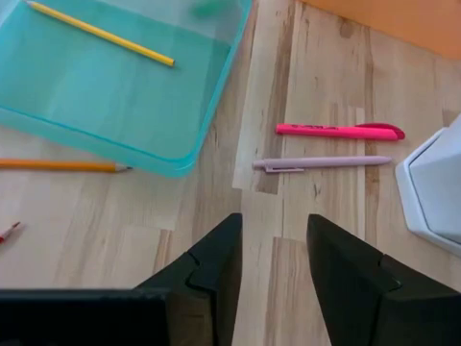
Does the end effector need a leftward or rightward shift to align with the orange pencil near (12, 163)? Answer in JSON.
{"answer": "left"}
distance from fingertips to the pink pen near (274, 164) (millimeters)? A rough figure will do. Answer in JSON.
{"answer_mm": 197}
what's the forward distance to the orange pencil near (12, 163) from the fingertips along the gripper's pointing direction
Report lengths in millimeters. A rough figure will do. Answer in JSON.
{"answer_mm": 162}
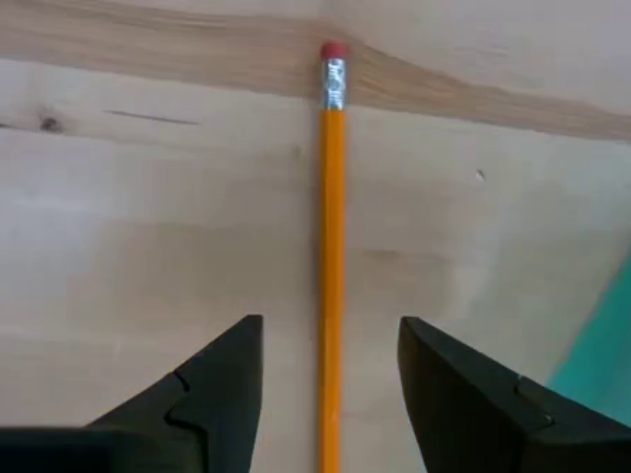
distance from fingertips to the orange pencil near (333, 49) (millimeters)? A rough figure will do. Answer in JSON.
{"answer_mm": 86}
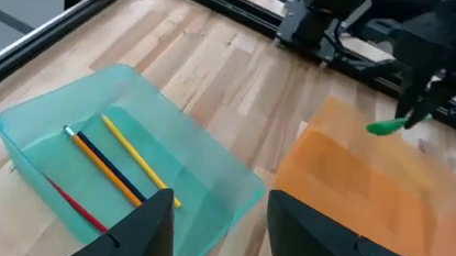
distance from fingertips to the yellow pencil near (140, 159) (millimeters)? A rough figure will do. Answer in JSON.
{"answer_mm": 362}
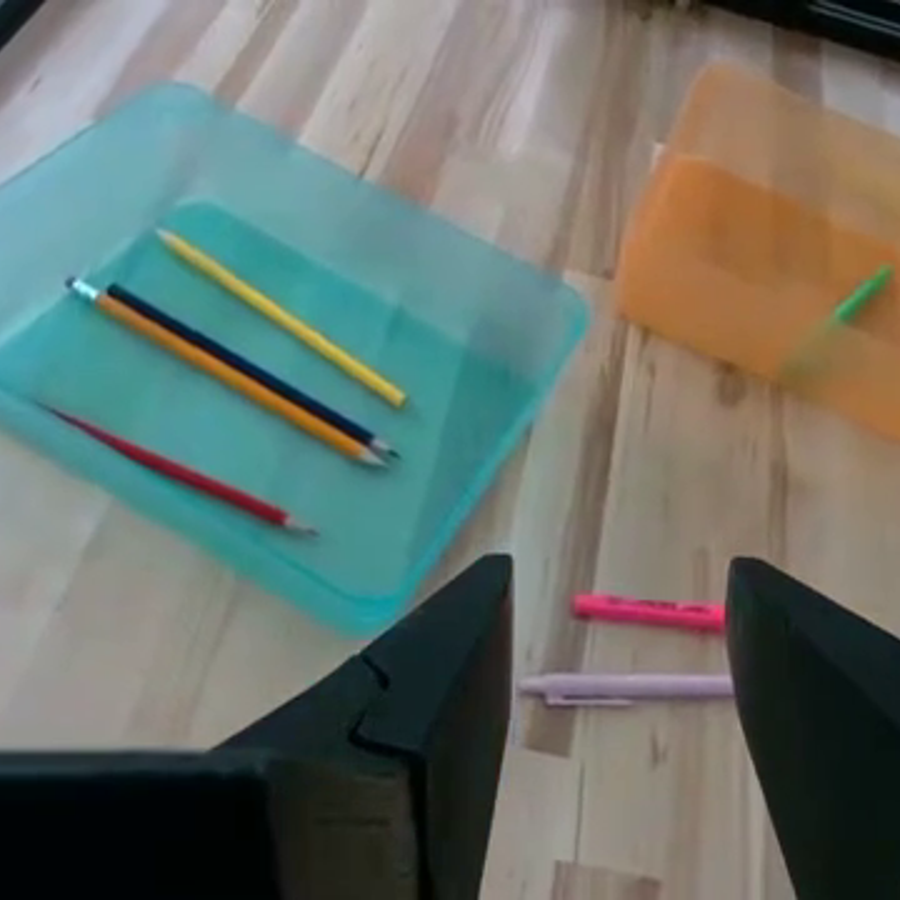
distance from fingertips to the red pencil near (258, 503) (millimeters)? A rough figure will do. Answer in JSON.
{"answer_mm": 303}
